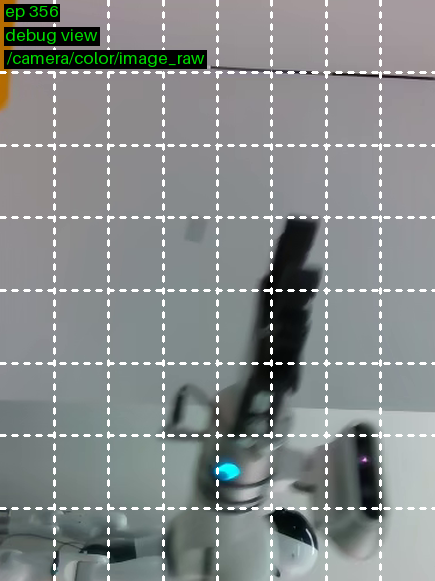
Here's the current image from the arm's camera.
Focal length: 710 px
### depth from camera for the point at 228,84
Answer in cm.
approximately 84.5 cm

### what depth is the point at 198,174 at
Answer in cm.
approximately 82.4 cm

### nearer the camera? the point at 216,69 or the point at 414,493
the point at 216,69

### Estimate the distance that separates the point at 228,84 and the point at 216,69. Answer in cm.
approximately 2.2 cm

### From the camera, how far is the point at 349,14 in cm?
approximately 74.8 cm

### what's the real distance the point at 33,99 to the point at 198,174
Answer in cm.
approximately 20.7 cm

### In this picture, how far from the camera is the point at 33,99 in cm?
approximately 82.4 cm

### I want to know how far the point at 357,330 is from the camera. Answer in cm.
approximately 80.6 cm

